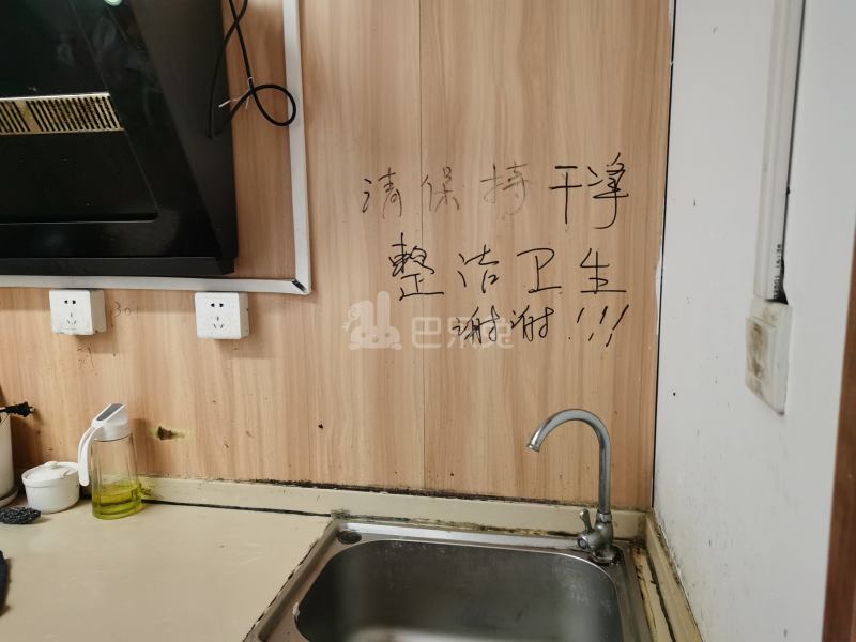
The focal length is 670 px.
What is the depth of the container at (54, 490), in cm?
133.1
